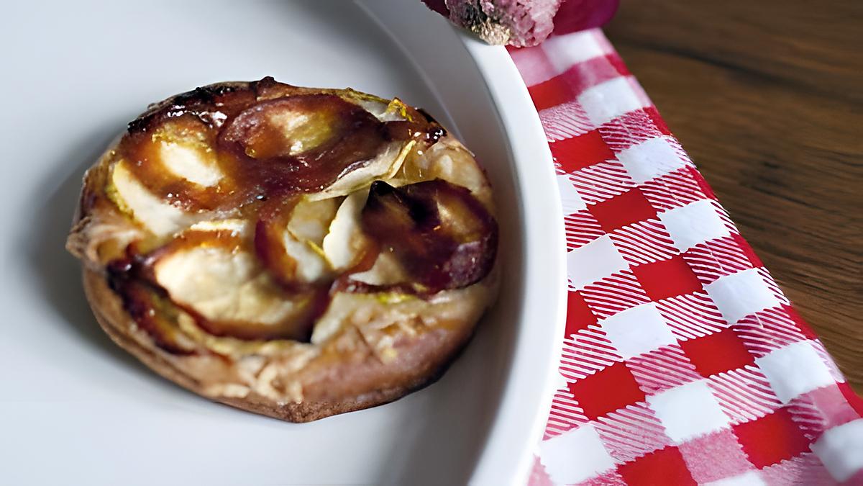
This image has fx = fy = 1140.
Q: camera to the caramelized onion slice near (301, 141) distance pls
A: That's 285 millimetres.
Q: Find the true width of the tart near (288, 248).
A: Around 98 millimetres across.
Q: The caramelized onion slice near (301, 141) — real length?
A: 40 millimetres, roughly.
